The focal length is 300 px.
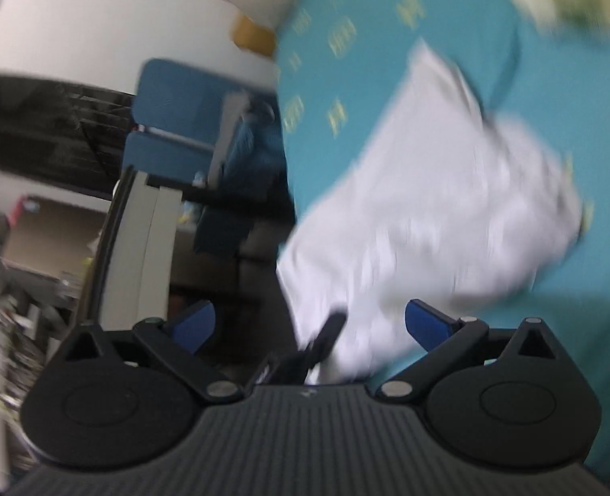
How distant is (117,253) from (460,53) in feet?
2.522

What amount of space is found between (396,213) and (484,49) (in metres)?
0.190

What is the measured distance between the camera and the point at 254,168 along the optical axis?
3.641ft

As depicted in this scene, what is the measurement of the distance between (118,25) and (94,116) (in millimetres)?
588

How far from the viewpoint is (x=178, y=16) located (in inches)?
34.50

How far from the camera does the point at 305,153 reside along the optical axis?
1.660 feet

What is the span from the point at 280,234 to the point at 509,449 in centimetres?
147.6

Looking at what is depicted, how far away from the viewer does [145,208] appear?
29.14 inches

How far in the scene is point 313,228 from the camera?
365mm

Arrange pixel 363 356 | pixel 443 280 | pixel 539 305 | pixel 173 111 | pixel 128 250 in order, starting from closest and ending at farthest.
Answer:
pixel 539 305 → pixel 443 280 → pixel 363 356 → pixel 128 250 → pixel 173 111

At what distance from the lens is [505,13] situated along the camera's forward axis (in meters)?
0.174

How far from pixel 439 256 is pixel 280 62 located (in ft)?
2.743

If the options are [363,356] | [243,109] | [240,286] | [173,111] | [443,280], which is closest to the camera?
[443,280]

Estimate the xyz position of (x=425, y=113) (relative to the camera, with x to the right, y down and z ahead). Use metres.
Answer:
(0.111, -0.123, 0.241)

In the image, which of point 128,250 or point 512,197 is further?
point 128,250

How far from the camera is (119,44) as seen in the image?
0.908 meters

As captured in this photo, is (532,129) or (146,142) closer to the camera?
(532,129)

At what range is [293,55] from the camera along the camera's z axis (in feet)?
2.275

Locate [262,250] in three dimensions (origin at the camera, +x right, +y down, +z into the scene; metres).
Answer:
(-0.235, 0.011, 1.649)

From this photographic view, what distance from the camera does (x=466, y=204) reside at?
0.640 feet

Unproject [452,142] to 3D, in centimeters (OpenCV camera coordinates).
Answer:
(12.1, -8.5, 21.4)

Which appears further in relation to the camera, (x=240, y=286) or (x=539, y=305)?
(x=240, y=286)

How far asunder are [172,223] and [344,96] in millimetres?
584
